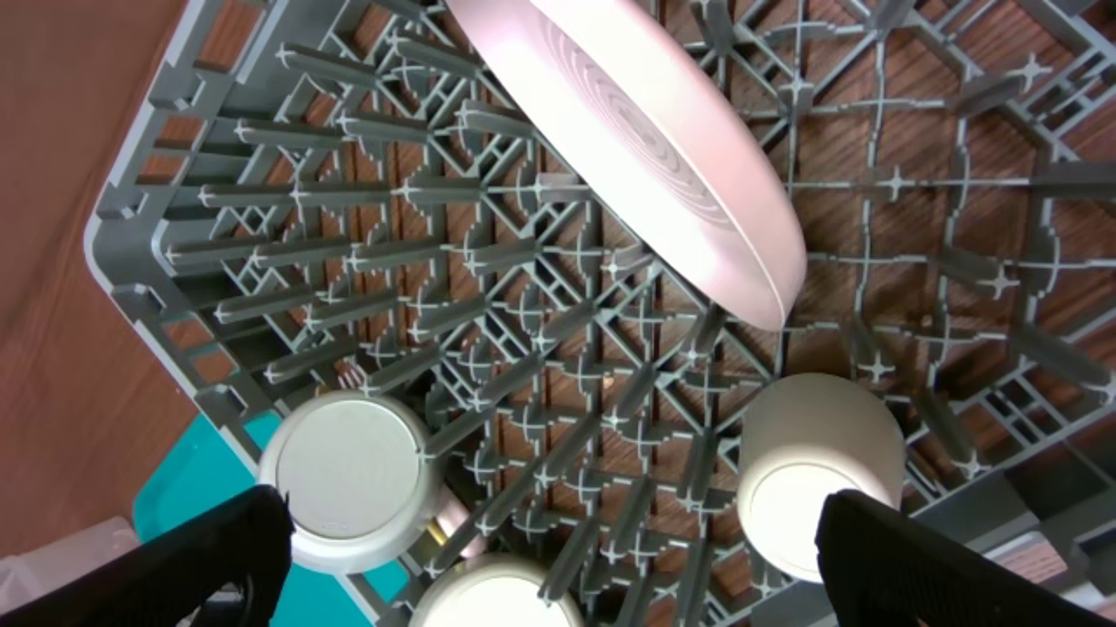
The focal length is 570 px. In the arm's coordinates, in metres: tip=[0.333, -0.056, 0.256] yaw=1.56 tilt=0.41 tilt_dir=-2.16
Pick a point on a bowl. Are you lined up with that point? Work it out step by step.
Bowl: at (351, 479)
Where the gripper would land: (705, 285)
Gap right in the picture ≈ -0.189 m
Gap up in the picture ≈ -0.114 m
Picture right, in the arm's axes = (cos(yaw), sin(yaw)) = (cos(1.56), sin(1.56)) = (0.011, 1.000)
Picture up, in the arm's axes = (-sin(yaw), cos(yaw)) = (-1.000, 0.011)
Move = gap right · picture right + gap up · picture up = -0.189 · (0.011, 1.000) + (-0.114) · (-1.000, 0.011) = (0.112, -0.190) m
Target = tip + move = (0.333, -0.056) + (0.112, -0.190) = (0.445, -0.246) m
Distance to move = √(0.112² + (-0.190)²) = 0.221 m
Lined up (within 0.02 m)? 0.221 ≥ 0.02, so no
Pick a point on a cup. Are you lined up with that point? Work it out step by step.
Cup: at (820, 471)
Where the gripper would land: (705, 285)
Gap right in the picture ≈ 0.058 m
Gap up in the picture ≈ -0.052 m
Picture right, in the arm's axes = (cos(yaw), sin(yaw)) = (cos(1.56), sin(1.56)) = (0.011, 1.000)
Picture up, in the arm's axes = (-sin(yaw), cos(yaw)) = (-1.000, 0.011)
Move = gap right · picture right + gap up · picture up = 0.058 · (0.011, 1.000) + (-0.052) · (-1.000, 0.011) = (0.053, 0.057) m
Target = tip + move = (0.333, -0.056) + (0.053, 0.057) = (0.386, 0.001) m
Distance to move = √(0.053² + 0.057²) = 0.078 m
Lined up (within 0.02 m)? 0.078 ≥ 0.02, so no
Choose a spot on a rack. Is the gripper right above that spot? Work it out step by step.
Rack: at (585, 558)
Where the gripper would land: (705, 285)
Gap right in the picture ≈ -0.062 m
Gap up in the picture ≈ -0.177 m
Picture right, in the arm's axes = (cos(yaw), sin(yaw)) = (cos(1.56), sin(1.56)) = (0.011, 1.000)
Picture up, in the arm's axes = (-sin(yaw), cos(yaw)) = (-1.000, 0.011)
Move = gap right · picture right + gap up · picture up = -0.062 · (0.011, 1.000) + (-0.177) · (-1.000, 0.011) = (0.176, -0.064) m
Target = tip + move = (0.333, -0.056) + (0.176, -0.064) = (0.509, -0.120) m
Distance to move = √(0.176² + (-0.064)²) = 0.187 m
Lined up (within 0.02 m)? 0.187 ≥ 0.02, so no
